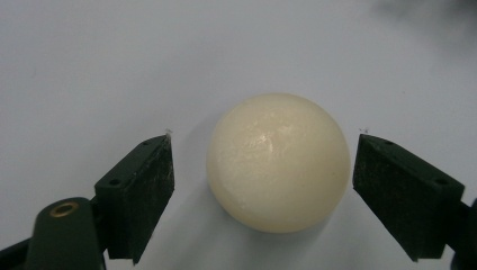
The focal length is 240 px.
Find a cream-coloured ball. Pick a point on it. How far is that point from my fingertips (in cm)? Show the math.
Where the fingertips would meet: pixel (260, 149), depth ≈ 11.2 cm
Cream-coloured ball: pixel (279, 153), depth ≈ 10.4 cm
Forward = object depth − fingertip depth = 10.4 − 11.2 = -0.8 cm
Right of the fingertips ≈ 0.7 cm
Down from the fingertips ≈ 0.1 cm
Distance = √(forward² + right² + down²) = √((-0.8)² + 0.7² + 0.1²) = 1.1 cm
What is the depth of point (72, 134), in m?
0.149
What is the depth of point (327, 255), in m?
0.118
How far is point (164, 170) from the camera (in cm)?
8.8
